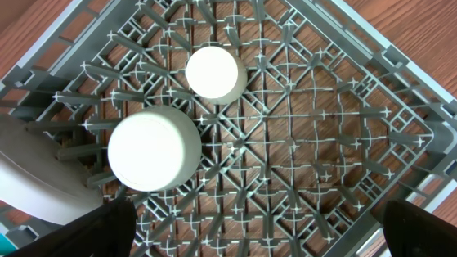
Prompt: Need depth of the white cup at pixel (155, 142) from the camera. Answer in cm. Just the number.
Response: 32.8

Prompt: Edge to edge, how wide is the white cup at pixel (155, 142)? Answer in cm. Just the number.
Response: 11.5

